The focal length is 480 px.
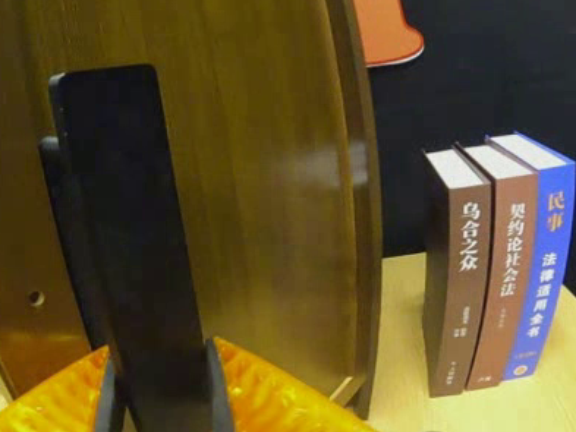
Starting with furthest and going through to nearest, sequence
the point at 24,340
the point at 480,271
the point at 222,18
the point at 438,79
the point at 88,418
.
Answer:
the point at 438,79 → the point at 480,271 → the point at 222,18 → the point at 24,340 → the point at 88,418

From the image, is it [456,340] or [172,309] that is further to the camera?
[456,340]

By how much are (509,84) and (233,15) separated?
0.70m

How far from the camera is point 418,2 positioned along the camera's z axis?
71.0 centimetres

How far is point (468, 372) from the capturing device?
446 millimetres

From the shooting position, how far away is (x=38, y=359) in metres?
0.13

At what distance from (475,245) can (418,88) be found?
1.545 feet

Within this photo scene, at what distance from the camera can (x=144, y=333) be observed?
0.400 feet

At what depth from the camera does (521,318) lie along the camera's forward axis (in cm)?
41.2

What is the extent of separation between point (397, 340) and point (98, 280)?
541 mm

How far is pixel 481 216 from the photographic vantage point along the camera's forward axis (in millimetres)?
374

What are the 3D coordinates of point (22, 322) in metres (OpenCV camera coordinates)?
(-0.079, 0.042, 0.128)

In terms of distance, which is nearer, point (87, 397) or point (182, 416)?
point (87, 397)

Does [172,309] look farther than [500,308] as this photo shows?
No

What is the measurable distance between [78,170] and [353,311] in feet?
1.05

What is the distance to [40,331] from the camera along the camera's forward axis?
13.3cm

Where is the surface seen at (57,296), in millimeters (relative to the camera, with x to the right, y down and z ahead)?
(-71, 32, 137)

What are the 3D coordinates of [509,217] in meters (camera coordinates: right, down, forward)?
(0.191, 0.011, 0.370)

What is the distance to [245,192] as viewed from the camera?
22.0 cm

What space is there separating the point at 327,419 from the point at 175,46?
154mm

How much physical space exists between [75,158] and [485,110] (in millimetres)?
799

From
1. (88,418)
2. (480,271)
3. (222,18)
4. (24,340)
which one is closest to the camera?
(88,418)

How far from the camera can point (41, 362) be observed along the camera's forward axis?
13.4 centimetres
